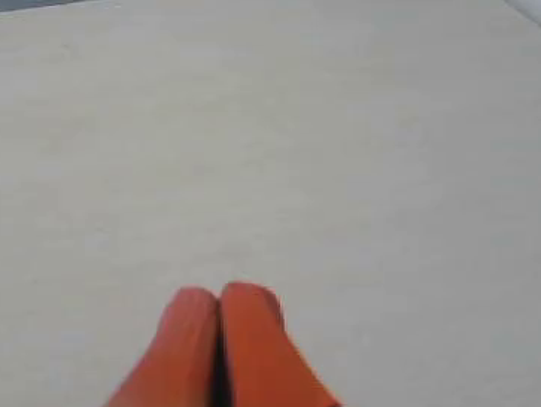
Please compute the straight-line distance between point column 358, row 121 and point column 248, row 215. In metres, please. 0.114 m or so.
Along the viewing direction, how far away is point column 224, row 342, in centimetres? Around 9.7 cm.
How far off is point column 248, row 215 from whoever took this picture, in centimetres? Around 40.4 cm.
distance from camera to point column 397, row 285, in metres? It's 0.362 m away.
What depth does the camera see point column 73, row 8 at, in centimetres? I'd say 62.3 cm.
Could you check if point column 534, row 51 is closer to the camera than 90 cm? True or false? true
